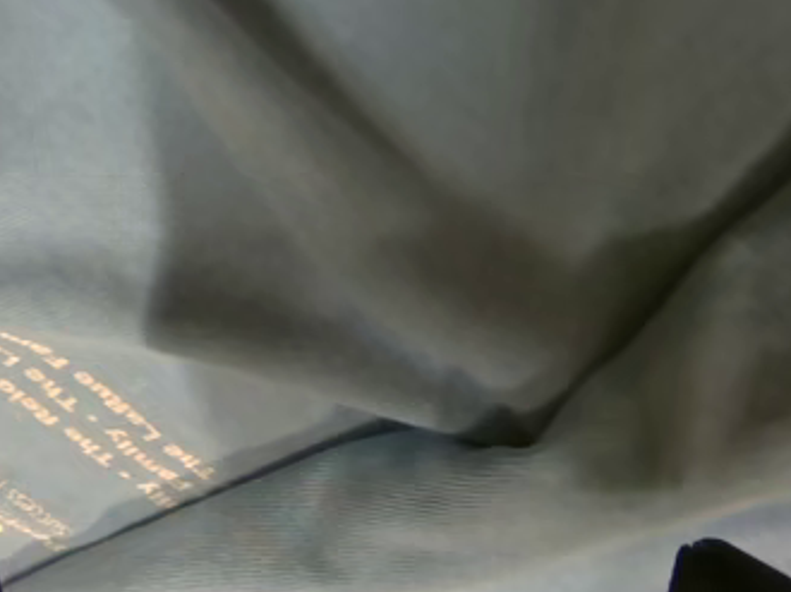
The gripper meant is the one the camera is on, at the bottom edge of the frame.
The off-center distance of the grey garment near (581, 161) from the gripper centerline is 34 mm to the right.
Along where the gripper points, the separation between its tips and the grey garment near (581, 161) is 34 mm.
